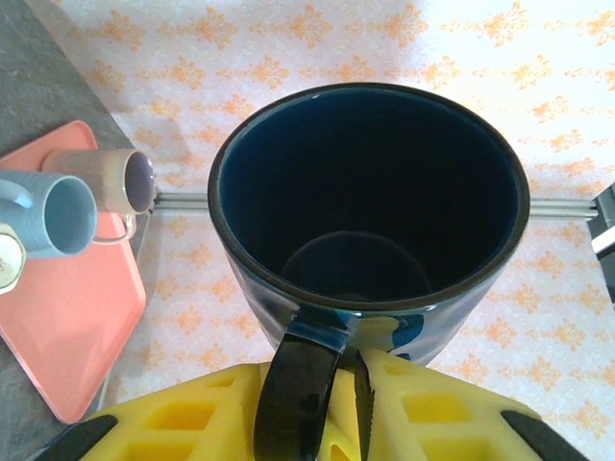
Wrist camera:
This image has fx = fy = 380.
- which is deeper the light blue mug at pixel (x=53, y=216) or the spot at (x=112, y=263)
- the spot at (x=112, y=263)
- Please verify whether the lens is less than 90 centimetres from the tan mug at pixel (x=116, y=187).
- yep
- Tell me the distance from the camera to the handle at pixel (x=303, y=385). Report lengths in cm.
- 7.6 centimetres
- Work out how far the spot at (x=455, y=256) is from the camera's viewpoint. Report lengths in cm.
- 13.8 centimetres
